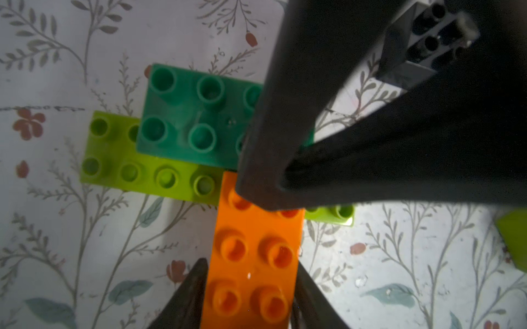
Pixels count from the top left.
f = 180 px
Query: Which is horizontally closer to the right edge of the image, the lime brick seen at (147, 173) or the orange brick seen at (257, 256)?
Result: the orange brick
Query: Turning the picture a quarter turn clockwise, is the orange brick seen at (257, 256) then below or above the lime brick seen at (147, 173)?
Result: below
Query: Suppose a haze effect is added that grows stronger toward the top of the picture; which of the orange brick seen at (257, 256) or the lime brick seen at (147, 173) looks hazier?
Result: the lime brick
